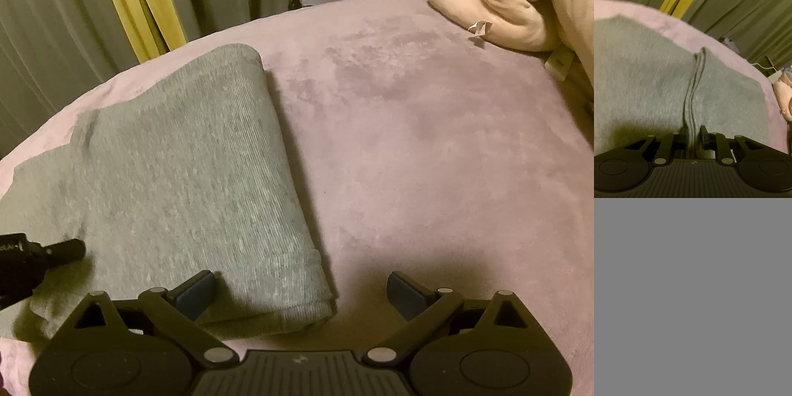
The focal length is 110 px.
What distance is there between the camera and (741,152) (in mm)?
73

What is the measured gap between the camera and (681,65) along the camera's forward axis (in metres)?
0.171

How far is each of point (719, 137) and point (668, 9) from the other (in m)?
1.158

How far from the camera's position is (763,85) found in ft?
1.591

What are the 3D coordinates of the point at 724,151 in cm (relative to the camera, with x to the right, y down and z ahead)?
(2.2, 3.7, 7.1)

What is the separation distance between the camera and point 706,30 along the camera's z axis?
3.573 ft

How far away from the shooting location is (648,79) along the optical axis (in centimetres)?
13.6

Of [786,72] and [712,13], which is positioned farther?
[712,13]

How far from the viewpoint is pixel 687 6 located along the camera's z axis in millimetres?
803

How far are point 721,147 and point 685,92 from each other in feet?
0.318

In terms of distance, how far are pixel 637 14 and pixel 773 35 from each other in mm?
1583

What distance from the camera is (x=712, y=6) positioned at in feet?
2.701

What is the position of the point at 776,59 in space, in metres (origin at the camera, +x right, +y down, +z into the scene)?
(1.333, -0.644, 1.378)

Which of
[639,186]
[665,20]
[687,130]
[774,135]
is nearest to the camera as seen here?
[639,186]

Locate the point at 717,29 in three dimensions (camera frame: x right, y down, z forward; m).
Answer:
(0.272, -0.783, 1.073)

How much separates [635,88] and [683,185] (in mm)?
118

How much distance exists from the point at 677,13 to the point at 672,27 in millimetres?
875

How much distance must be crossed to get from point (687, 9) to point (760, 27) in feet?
2.857

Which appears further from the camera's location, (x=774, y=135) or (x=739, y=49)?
(x=739, y=49)

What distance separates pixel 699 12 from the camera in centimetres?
89.0

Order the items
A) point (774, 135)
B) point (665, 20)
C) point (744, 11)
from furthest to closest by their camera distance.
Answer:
point (744, 11) → point (774, 135) → point (665, 20)

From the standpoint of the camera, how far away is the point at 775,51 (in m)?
1.259

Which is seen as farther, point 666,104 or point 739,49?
point 739,49
